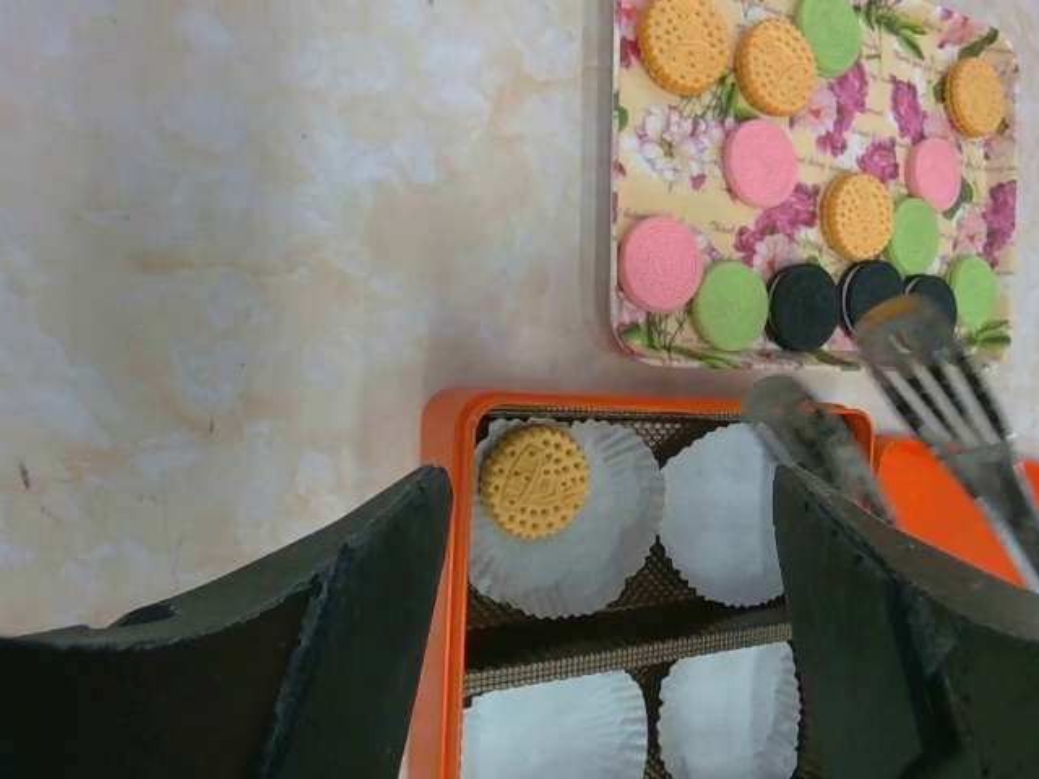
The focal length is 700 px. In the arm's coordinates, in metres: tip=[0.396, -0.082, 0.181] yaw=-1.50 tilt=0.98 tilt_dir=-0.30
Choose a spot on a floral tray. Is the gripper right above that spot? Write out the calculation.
Floral tray: pixel (872, 112)
Going straight down, the gripper lands at: (454, 448)
Error right in the picture ≈ 0.252 m
Error up in the picture ≈ 0.184 m
Picture right, in the arm's axes = (cos(yaw), sin(yaw)) = (cos(-1.50), sin(-1.50)) = (0.071, -0.997)
Picture up, in the arm's axes = (-sin(yaw), cos(yaw)) = (0.997, 0.071)
Move = error right · picture right + error up · picture up = 0.252 · (0.071, -0.997) + 0.184 · (0.997, 0.071) = (0.201, -0.238) m
Target = tip + move = (0.396, -0.082) + (0.201, -0.238) = (0.597, -0.320) m
Distance to move = √(0.201² + (-0.238)²) = 0.312 m
Lined up (within 0.02 m)? 0.312 ≥ 0.02, so no
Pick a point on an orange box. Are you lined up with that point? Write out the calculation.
Orange box: pixel (456, 409)
Going straight down, the gripper lands at: (454, 448)
Error right in the picture ≈ 0.002 m
Error up in the picture ≈ 0.013 m
Picture right, in the arm's axes = (cos(yaw), sin(yaw)) = (cos(-1.50), sin(-1.50)) = (0.071, -0.997)
Picture up, in the arm's axes = (-sin(yaw), cos(yaw)) = (0.997, 0.071)
Move = error right · picture right + error up · picture up = 0.002 · (0.071, -0.997) + 0.013 · (0.997, 0.071) = (0.013, -0.001) m
Target = tip + move = (0.396, -0.082) + (0.013, -0.001) = (0.409, -0.083) m
Distance to move = √(0.013² + (-0.001)²) = 0.013 m
Lined up (within 0.02 m)? 0.013 < 0.02, so yes
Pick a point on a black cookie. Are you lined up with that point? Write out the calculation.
Black cookie: pixel (806, 299)
Going straight down, the gripper lands at: (454, 448)
Error right in the picture ≈ 0.193 m
Error up in the picture ≈ 0.070 m
Picture right, in the arm's axes = (cos(yaw), sin(yaw)) = (cos(-1.50), sin(-1.50)) = (0.071, -0.997)
Picture up, in the arm's axes = (-sin(yaw), cos(yaw)) = (0.997, 0.071)
Move = error right · picture right + error up · picture up = 0.193 · (0.071, -0.997) + 0.070 · (0.997, 0.071) = (0.083, -0.187) m
Target = tip + move = (0.396, -0.082) + (0.083, -0.187) = (0.479, -0.269) m
Distance to move = √(0.083² + (-0.187)²) = 0.205 m
Lined up (within 0.02 m)? 0.205 ≥ 0.02, so no
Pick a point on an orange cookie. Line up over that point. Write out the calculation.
Orange cookie: pixel (776, 64)
Going straight down, the gripper lands at: (454, 448)
Error right in the picture ≈ 0.169 m
Error up in the picture ≈ 0.188 m
Picture right, in the arm's axes = (cos(yaw), sin(yaw)) = (cos(-1.50), sin(-1.50)) = (0.071, -0.997)
Picture up, in the arm's axes = (-sin(yaw), cos(yaw)) = (0.997, 0.071)
Move = error right · picture right + error up · picture up = 0.169 · (0.071, -0.997) + 0.188 · (0.997, 0.071) = (0.199, -0.155) m
Target = tip + move = (0.396, -0.082) + (0.199, -0.155) = (0.595, -0.237) m
Distance to move = √(0.199² + (-0.155)²) = 0.252 m
Lined up already (within 0.02 m)? 0.252 ≥ 0.02, so no
